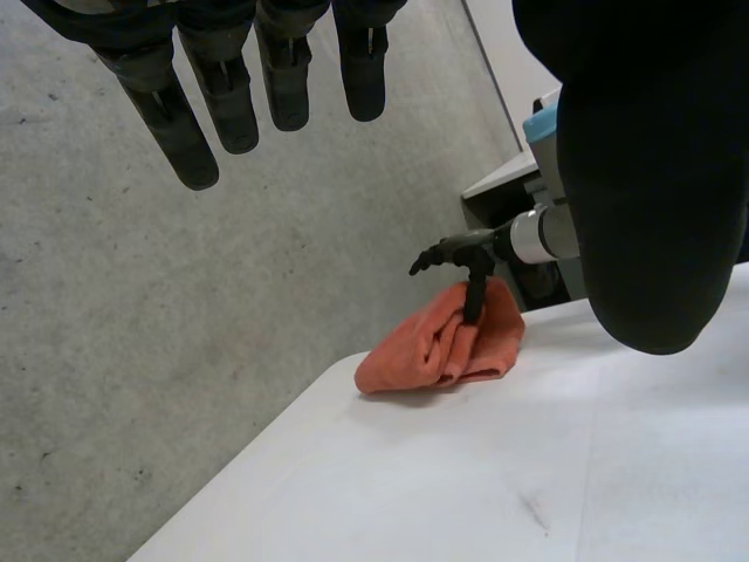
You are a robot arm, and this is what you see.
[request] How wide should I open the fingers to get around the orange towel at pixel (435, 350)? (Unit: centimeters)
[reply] 11.4 centimeters
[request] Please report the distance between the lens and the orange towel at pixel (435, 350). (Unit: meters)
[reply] 0.572 meters
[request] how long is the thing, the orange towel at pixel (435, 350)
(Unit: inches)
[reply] 8.4 inches
